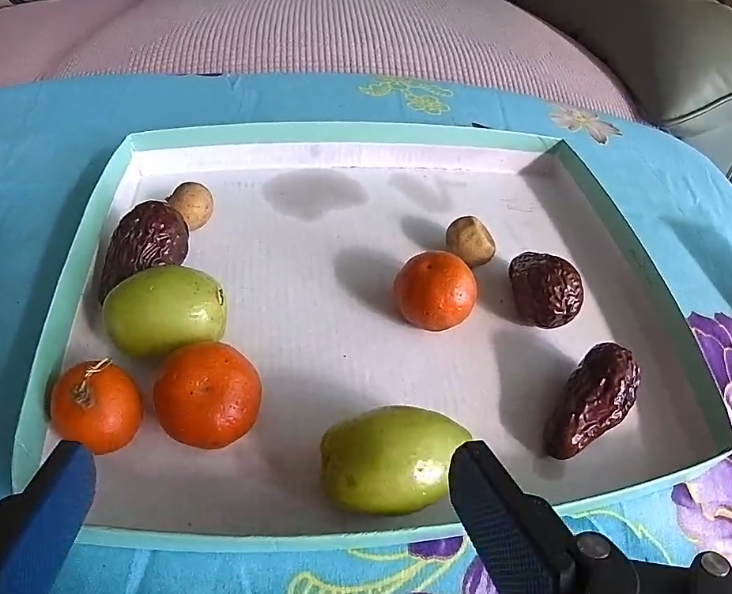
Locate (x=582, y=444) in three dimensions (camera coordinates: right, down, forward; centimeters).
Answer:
(9.1, 5.8, 17.9)

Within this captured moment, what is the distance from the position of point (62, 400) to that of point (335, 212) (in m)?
0.176

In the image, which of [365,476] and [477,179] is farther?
[477,179]

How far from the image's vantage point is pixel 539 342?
227mm

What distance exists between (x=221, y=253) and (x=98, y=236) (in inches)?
2.57

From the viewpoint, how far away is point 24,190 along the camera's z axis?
26.2cm

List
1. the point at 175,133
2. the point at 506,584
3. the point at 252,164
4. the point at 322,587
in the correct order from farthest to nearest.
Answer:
the point at 252,164, the point at 175,133, the point at 322,587, the point at 506,584

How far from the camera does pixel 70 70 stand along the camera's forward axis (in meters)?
0.434

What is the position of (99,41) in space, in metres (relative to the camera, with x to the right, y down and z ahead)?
(-0.310, -0.325, 0.472)

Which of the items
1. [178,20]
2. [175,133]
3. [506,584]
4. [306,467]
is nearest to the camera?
[506,584]

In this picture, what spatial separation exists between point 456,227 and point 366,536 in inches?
6.31

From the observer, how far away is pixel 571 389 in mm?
189

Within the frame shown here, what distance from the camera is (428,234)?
10.53 inches

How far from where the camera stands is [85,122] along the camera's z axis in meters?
0.320

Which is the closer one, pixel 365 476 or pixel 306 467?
pixel 365 476

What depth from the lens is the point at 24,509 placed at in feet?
0.219

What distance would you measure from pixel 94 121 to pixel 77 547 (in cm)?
31.9

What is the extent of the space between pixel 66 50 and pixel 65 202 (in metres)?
0.470

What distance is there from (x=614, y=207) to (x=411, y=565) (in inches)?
9.13

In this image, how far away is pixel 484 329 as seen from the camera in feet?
0.744

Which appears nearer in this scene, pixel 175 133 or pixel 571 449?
pixel 571 449

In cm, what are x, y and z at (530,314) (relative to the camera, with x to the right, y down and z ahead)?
(7.9, 0.8, 22.4)

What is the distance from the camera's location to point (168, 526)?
14.9cm
